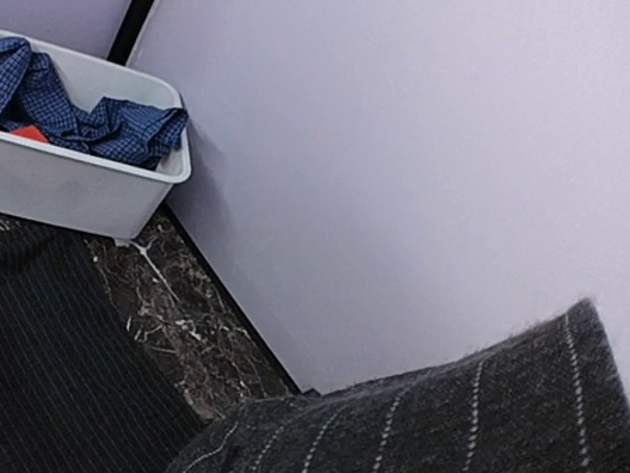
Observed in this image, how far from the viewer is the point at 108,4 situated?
0.763 meters

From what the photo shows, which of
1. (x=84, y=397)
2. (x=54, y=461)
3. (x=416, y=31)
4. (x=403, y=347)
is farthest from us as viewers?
(x=403, y=347)

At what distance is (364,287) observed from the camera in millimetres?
638

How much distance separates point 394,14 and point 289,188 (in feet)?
0.925

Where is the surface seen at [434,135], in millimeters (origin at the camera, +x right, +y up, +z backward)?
(143, 118, -551)

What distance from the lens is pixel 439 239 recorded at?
569mm

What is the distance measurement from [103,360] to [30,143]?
278mm

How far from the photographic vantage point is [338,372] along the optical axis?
0.683 metres

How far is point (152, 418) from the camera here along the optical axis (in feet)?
1.726

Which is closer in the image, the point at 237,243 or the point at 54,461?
the point at 54,461

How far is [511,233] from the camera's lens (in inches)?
20.37

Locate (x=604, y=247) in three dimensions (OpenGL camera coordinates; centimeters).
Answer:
(31.4, -1.4, -45.8)

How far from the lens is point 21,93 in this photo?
0.604 m

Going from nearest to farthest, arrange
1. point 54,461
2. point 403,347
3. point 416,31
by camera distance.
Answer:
1. point 54,461
2. point 416,31
3. point 403,347

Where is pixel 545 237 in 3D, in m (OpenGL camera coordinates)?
(0.257, -0.003, -0.496)

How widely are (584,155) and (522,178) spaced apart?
0.249ft

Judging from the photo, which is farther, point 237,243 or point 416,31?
point 237,243

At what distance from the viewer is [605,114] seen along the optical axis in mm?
434

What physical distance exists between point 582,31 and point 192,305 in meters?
0.626

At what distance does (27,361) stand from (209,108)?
1.564 feet

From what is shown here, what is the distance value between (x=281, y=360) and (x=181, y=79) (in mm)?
500

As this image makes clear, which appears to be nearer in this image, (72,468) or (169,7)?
(72,468)

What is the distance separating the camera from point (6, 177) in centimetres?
51.6
